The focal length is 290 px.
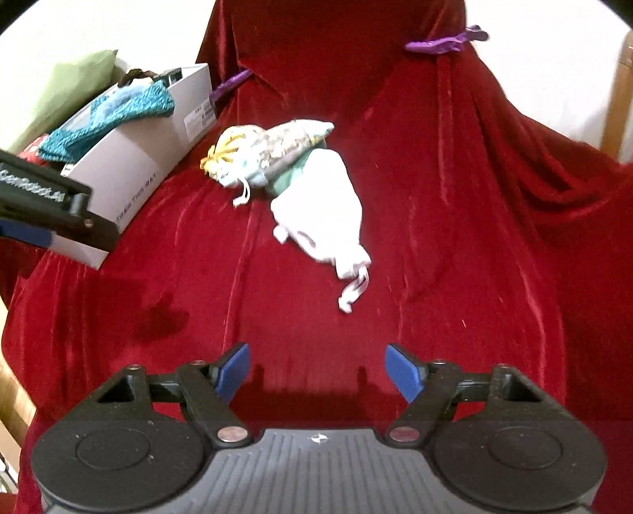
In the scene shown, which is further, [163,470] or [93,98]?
[93,98]

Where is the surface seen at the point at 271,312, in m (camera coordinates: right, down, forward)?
(-0.039, 0.034, 0.251)

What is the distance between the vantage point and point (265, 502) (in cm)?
3.7

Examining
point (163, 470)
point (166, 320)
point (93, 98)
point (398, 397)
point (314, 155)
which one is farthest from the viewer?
point (93, 98)

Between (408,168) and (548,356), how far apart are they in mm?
254

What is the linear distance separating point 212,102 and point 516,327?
51.2 centimetres

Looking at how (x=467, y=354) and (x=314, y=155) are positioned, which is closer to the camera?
(x=467, y=354)

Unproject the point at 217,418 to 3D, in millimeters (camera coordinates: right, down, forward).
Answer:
(-23, 34, 60)

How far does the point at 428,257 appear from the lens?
0.28m

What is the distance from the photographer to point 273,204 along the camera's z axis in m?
0.29

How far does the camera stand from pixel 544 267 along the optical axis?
0.27 meters

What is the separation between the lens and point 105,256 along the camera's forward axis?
0.935 feet

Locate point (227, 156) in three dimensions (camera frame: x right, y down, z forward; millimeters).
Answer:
(-107, -140, 326)

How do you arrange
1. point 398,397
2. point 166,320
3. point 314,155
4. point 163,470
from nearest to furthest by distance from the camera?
1. point 163,470
2. point 398,397
3. point 166,320
4. point 314,155

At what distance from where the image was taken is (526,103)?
0.801 feet

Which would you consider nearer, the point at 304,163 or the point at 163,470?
the point at 163,470

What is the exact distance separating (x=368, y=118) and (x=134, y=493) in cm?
36.3

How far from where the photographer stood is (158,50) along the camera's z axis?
333 millimetres

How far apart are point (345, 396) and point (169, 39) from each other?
544 millimetres

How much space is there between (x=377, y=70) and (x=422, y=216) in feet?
0.57

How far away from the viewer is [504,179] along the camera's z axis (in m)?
0.27

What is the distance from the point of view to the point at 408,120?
28.6 cm

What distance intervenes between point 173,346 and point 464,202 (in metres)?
0.32
